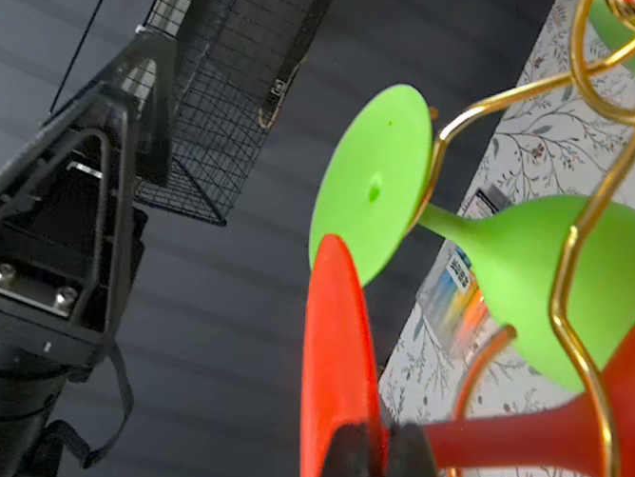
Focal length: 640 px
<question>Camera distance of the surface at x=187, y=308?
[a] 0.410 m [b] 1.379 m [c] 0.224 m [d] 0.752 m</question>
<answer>[d] 0.752 m</answer>
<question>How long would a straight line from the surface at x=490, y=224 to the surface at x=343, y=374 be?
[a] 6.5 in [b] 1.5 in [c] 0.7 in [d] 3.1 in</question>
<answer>[a] 6.5 in</answer>
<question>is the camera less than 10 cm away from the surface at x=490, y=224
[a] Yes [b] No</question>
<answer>[b] No</answer>
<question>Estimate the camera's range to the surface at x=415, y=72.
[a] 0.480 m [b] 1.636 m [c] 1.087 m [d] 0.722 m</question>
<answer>[d] 0.722 m</answer>
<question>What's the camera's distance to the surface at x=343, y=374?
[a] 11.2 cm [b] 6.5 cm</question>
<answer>[a] 11.2 cm</answer>
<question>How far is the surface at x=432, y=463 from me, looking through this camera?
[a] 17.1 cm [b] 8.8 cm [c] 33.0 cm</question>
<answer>[b] 8.8 cm</answer>
